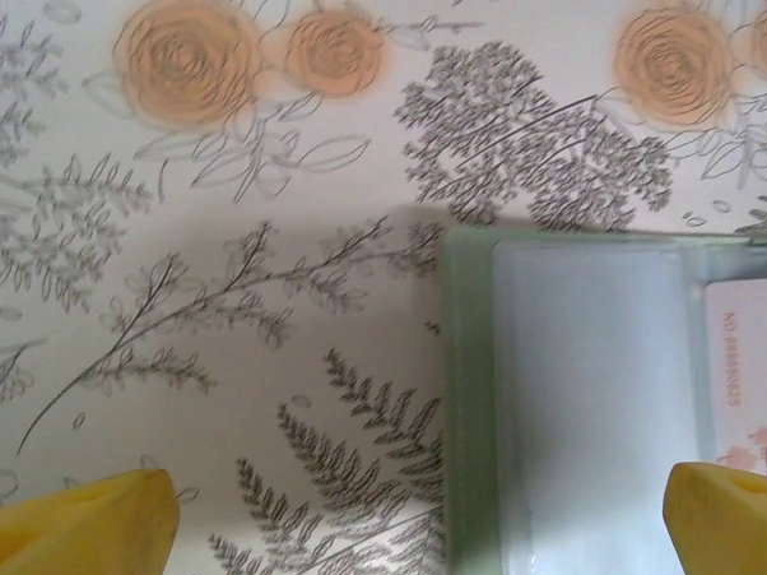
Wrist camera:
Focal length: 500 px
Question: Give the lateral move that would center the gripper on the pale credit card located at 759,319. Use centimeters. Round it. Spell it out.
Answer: Right ten centimetres

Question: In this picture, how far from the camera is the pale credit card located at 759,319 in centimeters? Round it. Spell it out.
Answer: Fifteen centimetres

